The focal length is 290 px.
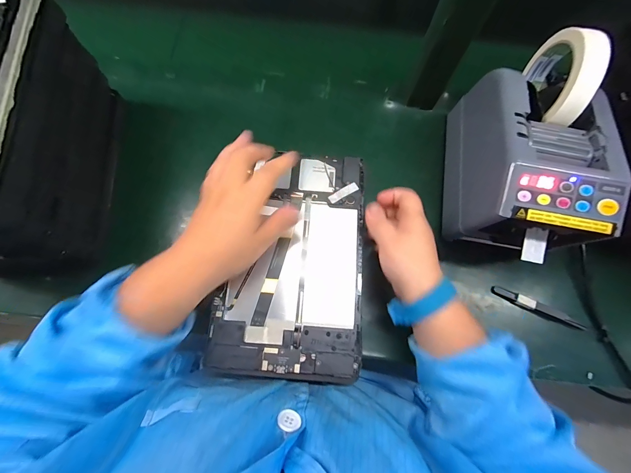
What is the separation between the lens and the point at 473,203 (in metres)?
0.307

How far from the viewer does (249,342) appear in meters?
0.287

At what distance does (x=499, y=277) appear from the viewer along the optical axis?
1.216ft

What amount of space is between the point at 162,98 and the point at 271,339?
368 millimetres

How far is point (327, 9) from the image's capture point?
0.538m

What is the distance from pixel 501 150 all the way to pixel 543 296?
209mm

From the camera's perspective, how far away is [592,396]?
1.121 metres

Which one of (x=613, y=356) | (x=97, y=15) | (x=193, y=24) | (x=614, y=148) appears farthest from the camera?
(x=97, y=15)

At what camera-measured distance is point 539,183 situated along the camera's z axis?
0.256 meters

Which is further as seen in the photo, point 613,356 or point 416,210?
point 613,356

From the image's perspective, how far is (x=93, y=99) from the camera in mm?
353

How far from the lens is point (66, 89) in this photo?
30.8 cm

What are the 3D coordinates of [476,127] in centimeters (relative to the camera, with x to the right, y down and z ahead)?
(18.0, -12.2, 32.9)

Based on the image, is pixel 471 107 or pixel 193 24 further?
pixel 193 24

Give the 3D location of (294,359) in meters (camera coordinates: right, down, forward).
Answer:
(-0.020, 0.118, 0.282)

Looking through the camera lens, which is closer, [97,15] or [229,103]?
[229,103]

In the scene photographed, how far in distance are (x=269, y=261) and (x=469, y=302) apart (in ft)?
0.807

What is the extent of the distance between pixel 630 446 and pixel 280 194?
159.7 cm

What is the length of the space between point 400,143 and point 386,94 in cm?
7.8

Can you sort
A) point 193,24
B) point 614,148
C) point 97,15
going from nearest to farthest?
point 614,148, point 193,24, point 97,15

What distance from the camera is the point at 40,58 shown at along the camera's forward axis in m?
0.277

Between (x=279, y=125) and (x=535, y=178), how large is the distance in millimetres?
332

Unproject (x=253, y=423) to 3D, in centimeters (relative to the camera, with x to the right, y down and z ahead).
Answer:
(-4.6, 14.0, 21.9)
